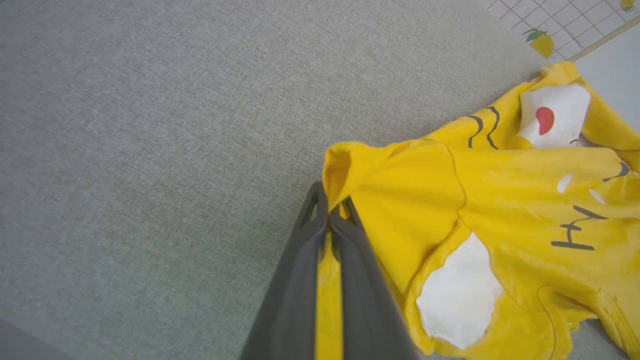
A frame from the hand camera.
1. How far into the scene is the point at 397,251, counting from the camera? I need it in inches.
Around 5.6 inches
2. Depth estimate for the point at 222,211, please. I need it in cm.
Around 13.2 centimetres
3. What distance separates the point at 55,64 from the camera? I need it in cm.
Around 12.5 centimetres
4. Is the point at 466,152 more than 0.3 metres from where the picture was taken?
No
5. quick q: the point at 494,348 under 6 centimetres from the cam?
No
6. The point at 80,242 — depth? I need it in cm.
Around 10.8 centimetres
